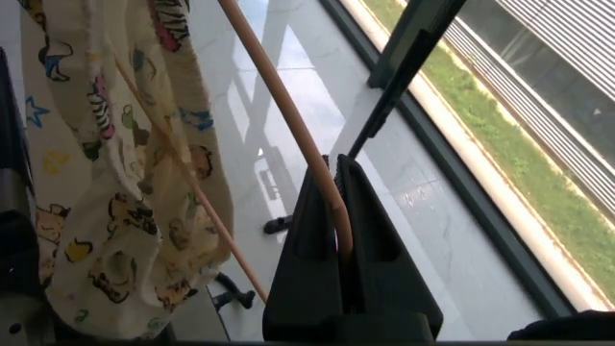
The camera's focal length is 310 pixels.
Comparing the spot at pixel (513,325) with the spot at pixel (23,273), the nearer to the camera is the spot at pixel (23,273).
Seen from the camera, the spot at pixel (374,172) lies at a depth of 1150 millimetres.
